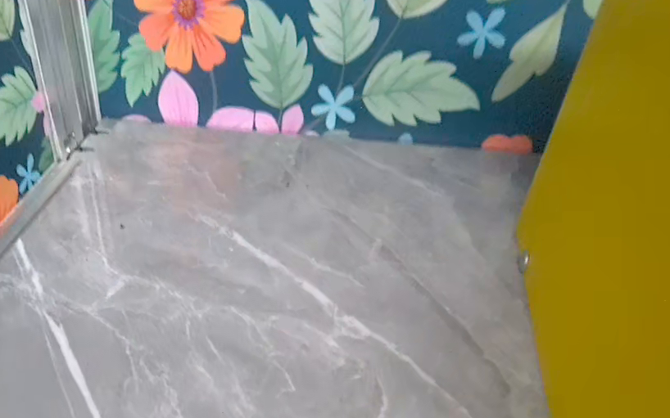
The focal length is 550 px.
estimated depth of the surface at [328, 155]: 41.5 centimetres.
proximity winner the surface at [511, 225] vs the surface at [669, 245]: The surface at [669, 245].
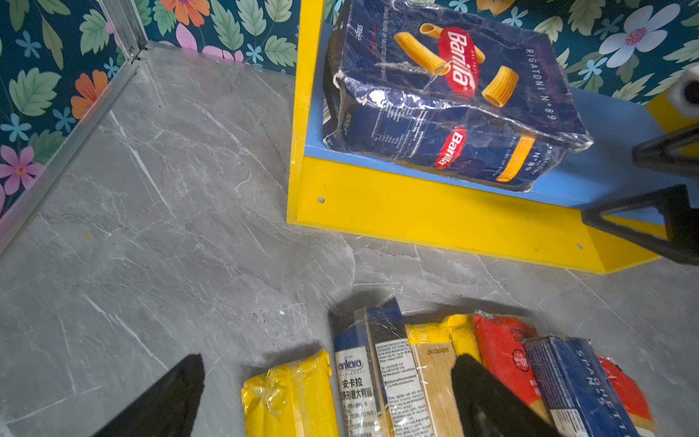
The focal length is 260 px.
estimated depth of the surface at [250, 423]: 22.6 centimetres.
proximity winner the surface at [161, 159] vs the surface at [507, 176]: The surface at [507, 176].
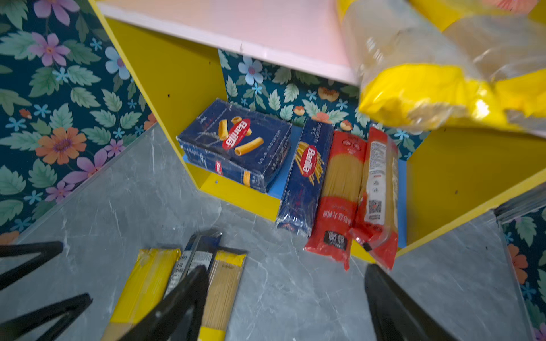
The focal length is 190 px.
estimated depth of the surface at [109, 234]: 46.7 centimetres.
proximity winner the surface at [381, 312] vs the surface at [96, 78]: The surface at [381, 312].
